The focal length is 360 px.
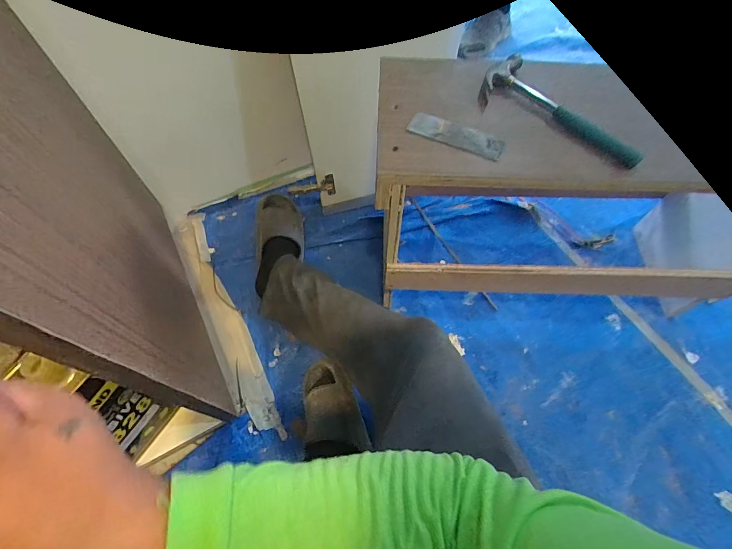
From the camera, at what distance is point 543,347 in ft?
2.520

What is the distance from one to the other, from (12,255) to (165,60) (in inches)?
29.07

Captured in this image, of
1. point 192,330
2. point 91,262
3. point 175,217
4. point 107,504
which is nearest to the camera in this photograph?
point 107,504

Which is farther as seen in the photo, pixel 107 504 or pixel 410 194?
pixel 410 194

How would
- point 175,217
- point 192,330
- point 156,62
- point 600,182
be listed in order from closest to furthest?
point 600,182, point 192,330, point 156,62, point 175,217

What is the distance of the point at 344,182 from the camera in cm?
92.5

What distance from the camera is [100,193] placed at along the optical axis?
509 mm

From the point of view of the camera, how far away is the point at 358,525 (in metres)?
0.230

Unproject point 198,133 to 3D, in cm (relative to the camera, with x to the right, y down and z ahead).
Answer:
(-40.9, -34.3, 88.4)

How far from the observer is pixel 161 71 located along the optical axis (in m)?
0.814

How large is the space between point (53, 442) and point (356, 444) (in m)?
0.513

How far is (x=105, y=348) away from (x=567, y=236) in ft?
3.191

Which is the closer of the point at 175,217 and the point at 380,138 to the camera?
the point at 380,138

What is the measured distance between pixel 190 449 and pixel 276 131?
29.23 inches

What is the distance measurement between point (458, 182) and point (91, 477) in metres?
0.465

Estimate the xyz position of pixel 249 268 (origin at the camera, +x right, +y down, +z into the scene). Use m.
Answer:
(-0.289, -0.014, 0.903)

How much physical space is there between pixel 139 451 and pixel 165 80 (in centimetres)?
76.9

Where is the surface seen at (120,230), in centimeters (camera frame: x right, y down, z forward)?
(-35.1, -6.3, 51.8)

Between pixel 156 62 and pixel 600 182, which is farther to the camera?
pixel 156 62

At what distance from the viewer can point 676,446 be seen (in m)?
0.658

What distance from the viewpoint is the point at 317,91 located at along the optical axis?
2.779ft

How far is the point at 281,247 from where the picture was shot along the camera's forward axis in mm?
804

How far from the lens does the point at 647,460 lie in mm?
650
